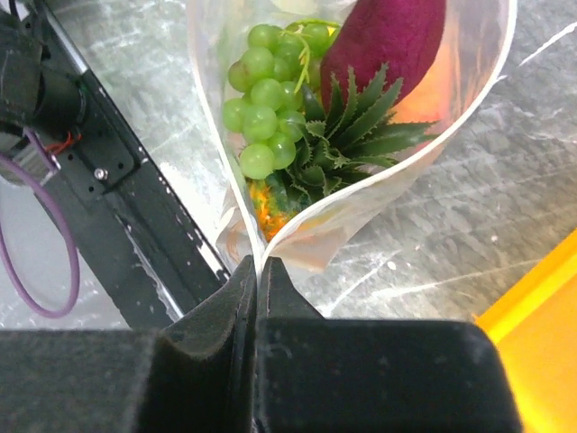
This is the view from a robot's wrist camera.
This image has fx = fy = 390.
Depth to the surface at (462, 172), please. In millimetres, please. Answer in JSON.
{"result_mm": 361}
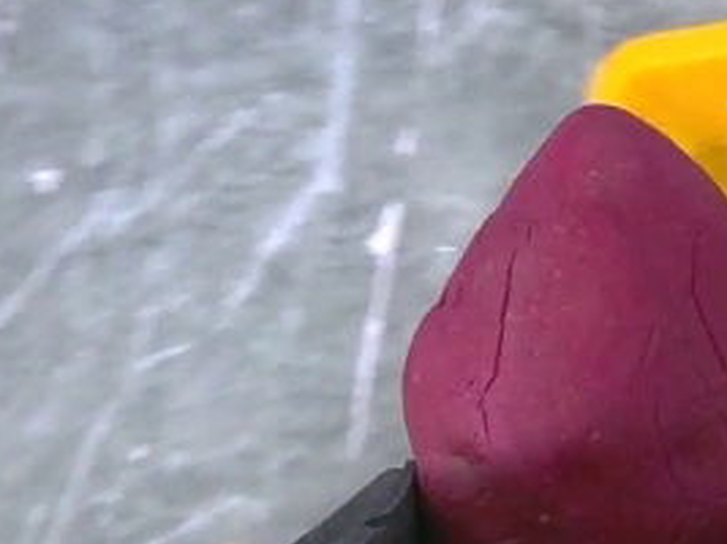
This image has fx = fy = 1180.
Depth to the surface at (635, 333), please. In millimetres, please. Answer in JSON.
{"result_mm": 124}
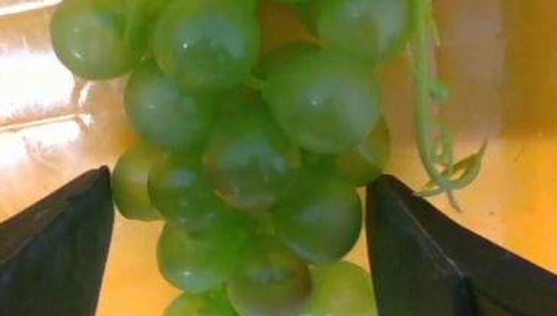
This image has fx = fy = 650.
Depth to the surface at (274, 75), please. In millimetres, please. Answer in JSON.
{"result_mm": 116}
